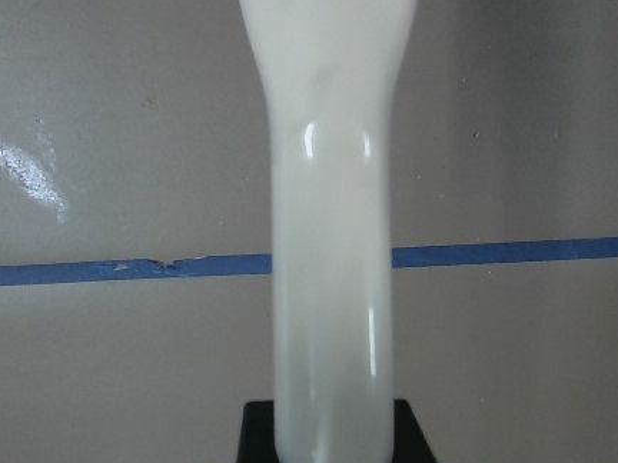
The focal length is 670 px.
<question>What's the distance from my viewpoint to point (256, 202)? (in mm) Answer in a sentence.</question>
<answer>The range from the camera to point (256, 202) is 296 millimeters.</answer>
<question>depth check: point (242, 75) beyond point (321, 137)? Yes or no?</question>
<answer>yes</answer>
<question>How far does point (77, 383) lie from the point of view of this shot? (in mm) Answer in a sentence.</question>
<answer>The distance between the camera and point (77, 383) comes out to 327 millimeters.</answer>
